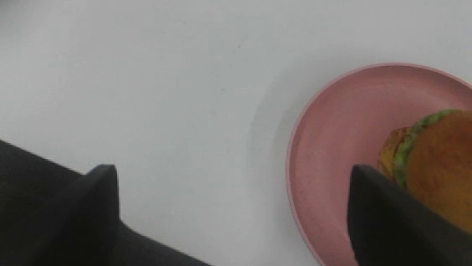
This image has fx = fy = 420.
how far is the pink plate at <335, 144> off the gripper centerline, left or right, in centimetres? 9.1 centimetres right to line up with the pink plate at <335, 144>.
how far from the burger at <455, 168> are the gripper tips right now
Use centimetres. I estimate 20.7 centimetres.
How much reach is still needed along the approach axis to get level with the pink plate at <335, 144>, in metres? 0.215 metres forward.
